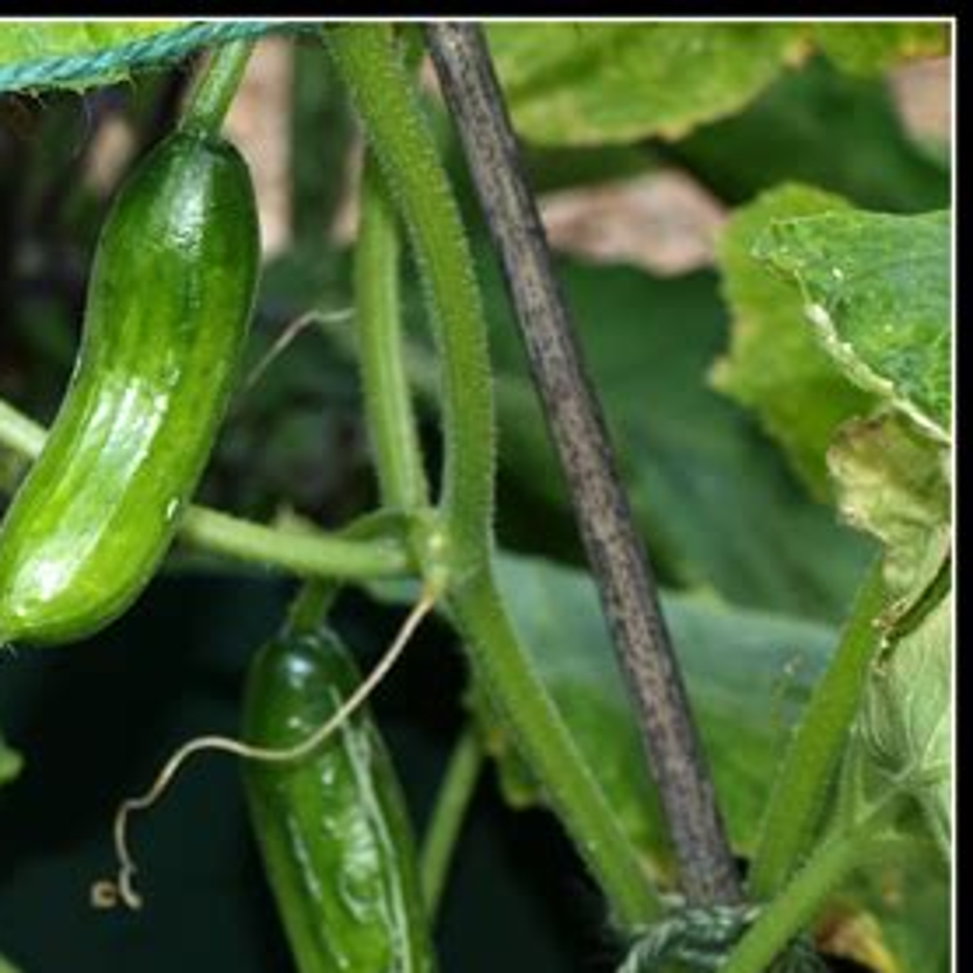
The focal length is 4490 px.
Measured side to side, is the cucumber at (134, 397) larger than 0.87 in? yes
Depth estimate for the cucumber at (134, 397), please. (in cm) about 98.5 cm
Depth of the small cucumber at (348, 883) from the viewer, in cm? about 117.3 cm
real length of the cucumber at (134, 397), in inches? about 4.6 in
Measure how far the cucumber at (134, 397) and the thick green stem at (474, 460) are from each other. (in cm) about 11.3 cm
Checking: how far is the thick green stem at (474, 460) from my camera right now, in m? about 1.064 m
